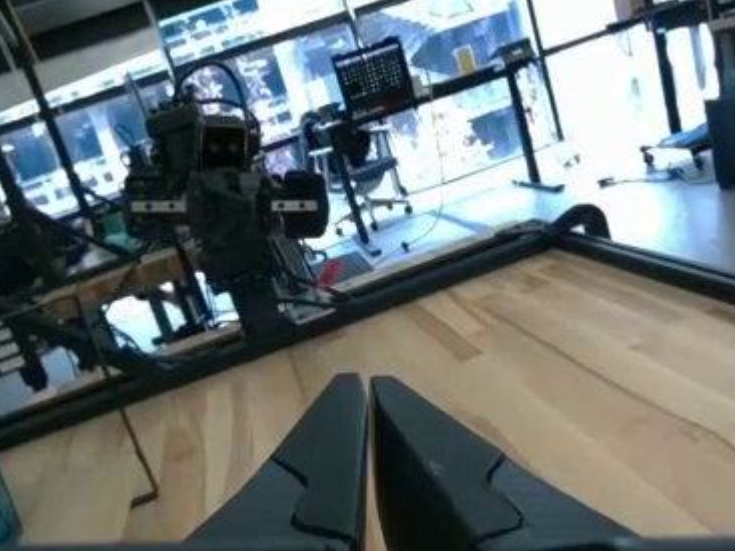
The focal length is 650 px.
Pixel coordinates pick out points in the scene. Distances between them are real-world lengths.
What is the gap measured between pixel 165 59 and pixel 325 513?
479.5cm

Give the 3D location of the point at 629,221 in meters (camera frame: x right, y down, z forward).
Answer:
(1.414, -0.290, 3.653)

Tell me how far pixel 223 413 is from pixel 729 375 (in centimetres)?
43.5

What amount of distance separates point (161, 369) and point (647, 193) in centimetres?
384.7

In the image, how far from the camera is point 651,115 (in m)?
4.489

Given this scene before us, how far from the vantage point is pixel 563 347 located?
0.565m

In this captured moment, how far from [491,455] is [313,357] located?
642mm

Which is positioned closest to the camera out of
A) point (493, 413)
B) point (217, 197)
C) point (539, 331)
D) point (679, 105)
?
point (493, 413)

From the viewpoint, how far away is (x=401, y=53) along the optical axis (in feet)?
14.124

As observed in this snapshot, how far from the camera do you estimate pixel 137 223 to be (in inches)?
21.98

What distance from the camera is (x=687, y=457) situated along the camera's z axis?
38.7 centimetres

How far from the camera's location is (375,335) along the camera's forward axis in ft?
2.358

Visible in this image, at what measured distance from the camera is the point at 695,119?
418.1 centimetres

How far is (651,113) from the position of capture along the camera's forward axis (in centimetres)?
448.5

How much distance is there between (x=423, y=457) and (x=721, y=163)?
401.2 cm

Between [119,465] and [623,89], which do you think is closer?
[119,465]

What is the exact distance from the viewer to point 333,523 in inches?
2.37

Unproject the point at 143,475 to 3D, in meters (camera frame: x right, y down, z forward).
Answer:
(-0.195, 0.174, 0.550)

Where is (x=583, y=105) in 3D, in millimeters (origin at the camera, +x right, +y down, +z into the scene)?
(1474, -1166, 4621)

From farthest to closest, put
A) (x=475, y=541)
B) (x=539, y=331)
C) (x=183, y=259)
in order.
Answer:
(x=183, y=259) > (x=539, y=331) > (x=475, y=541)

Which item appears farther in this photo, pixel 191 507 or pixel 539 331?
pixel 539 331

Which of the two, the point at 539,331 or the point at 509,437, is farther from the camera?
the point at 539,331

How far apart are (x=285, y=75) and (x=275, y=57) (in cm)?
13.7
